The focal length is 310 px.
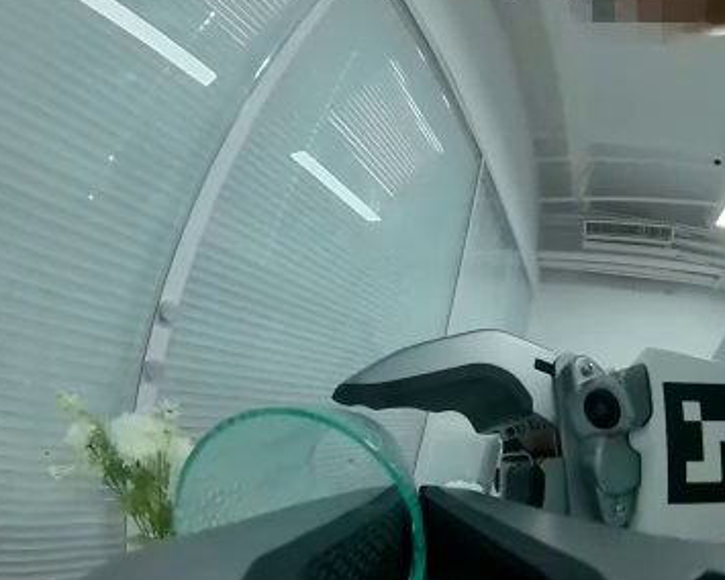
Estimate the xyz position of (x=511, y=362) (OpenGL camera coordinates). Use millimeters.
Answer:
(74, -35, -138)

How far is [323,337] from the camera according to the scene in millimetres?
791

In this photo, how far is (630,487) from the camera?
83mm

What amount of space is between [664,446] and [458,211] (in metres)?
1.410

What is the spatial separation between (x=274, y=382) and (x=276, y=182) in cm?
44.0

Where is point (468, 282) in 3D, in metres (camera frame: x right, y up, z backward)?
(0.541, 0.047, -1.526)

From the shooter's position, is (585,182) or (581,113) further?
(585,182)

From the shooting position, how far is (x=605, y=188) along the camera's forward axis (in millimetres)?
2551

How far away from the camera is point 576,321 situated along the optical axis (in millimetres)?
2976

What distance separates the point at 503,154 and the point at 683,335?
2949 millimetres

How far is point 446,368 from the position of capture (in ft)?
0.457

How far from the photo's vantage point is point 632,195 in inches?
96.21

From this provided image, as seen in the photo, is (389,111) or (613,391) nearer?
(613,391)

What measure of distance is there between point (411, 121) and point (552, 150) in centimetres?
233.4

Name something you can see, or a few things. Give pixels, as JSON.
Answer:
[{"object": "cup", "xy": [280, 466]}]

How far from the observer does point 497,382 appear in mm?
137

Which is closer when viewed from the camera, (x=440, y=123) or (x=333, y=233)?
(x=333, y=233)

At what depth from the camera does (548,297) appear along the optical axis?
3.253 metres
